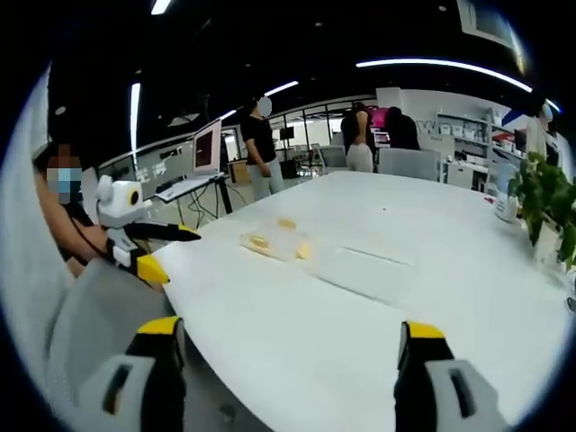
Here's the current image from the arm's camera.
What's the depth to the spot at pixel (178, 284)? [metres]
Approximately 0.346 metres
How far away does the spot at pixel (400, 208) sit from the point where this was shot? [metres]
Approximately 0.520 metres
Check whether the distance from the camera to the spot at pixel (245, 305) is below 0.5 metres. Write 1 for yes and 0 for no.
1
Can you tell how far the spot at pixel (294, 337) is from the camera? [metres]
Approximately 0.218 metres
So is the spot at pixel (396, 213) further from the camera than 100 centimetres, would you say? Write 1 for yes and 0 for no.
0
